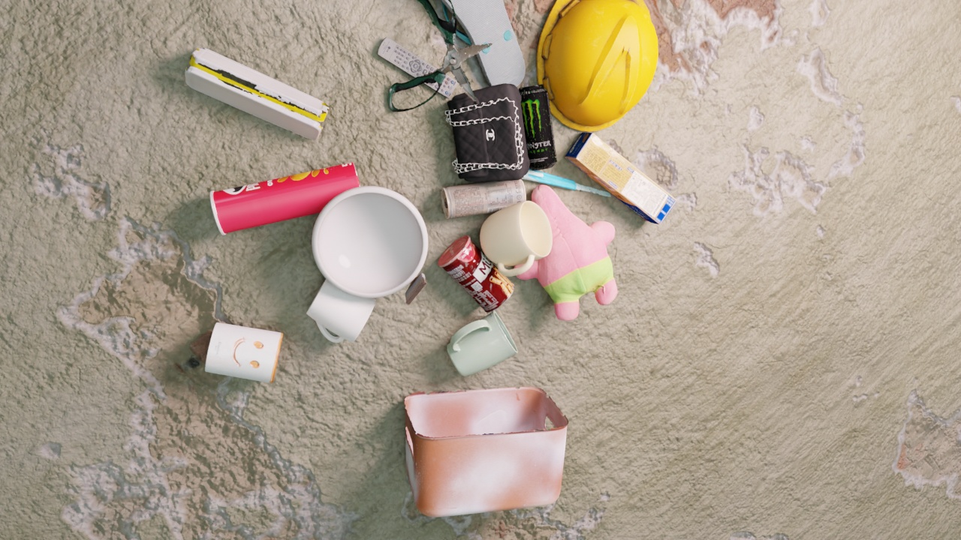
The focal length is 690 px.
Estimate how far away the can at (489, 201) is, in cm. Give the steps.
Edge pixels: (442, 203), (526, 192)
Physical span across the line of sight ≈ 14.2 cm
Apparent span = sqrt((526 - 442)^2 + (203 - 192)^2) = 85 px
Depth = focal length * physical span / apparent span = 690 * 14.2 / 85 = 115.3 cm
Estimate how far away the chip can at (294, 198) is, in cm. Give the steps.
Edge pixels: (213, 213), (359, 181)
Physical span across the line of sight ≈ 23.4 cm
Apparent span = sqrt((359 - 213)^2 + (213 - 181)^2) = 149 px
Depth = focal length * physical span / apparent span = 690 * 23.4 / 149 = 108.4 cm
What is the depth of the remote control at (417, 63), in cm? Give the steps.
Edge pixels: (380, 44), (454, 90)
Physical span across the line of sight ≈ 14.0 cm
Apparent span = sqrt((454 - 380)^2 + (90 - 44)^2) = 87 px
Depth = focal length * physical span / apparent span = 690 * 14.0 / 87 = 111.0 cm
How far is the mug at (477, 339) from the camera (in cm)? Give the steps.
Edge pixels: (450, 360), (508, 331)
Physical span across the line of sight ≈ 11.1 cm
Apparent span = sqrt((508 - 450)^2 + (360 - 331)^2) = 65 px
Depth = focal length * physical span / apparent span = 690 * 11.1 / 65 = 117.8 cm
